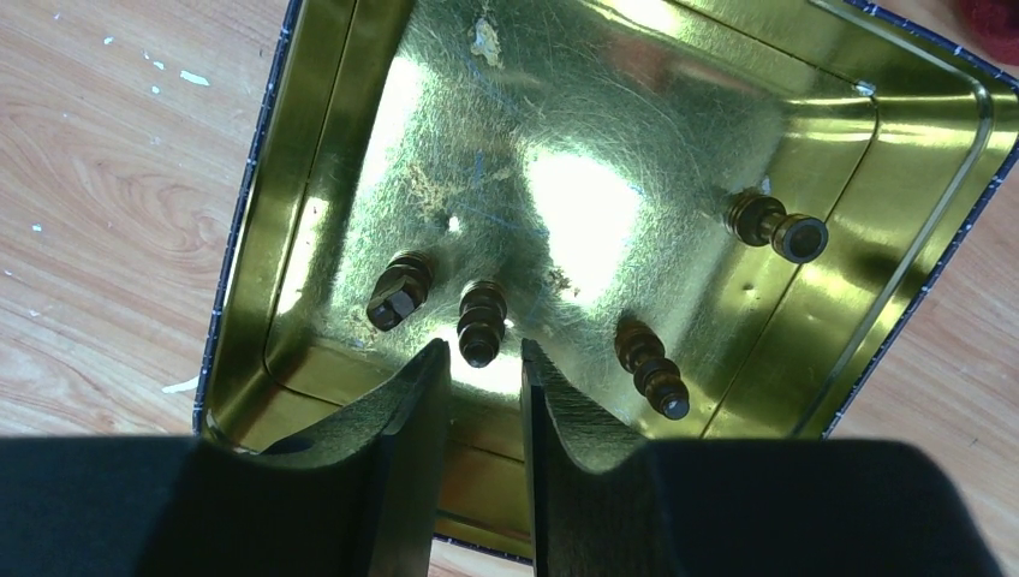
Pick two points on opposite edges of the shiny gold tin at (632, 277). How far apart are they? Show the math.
Actual size ≈ 18.1 cm
Edge pixels: (225, 277), (928, 277)
Size in pixels = 928 − 225 = 703 px
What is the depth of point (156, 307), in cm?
18.6
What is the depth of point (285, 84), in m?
0.119
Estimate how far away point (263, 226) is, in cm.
14.1
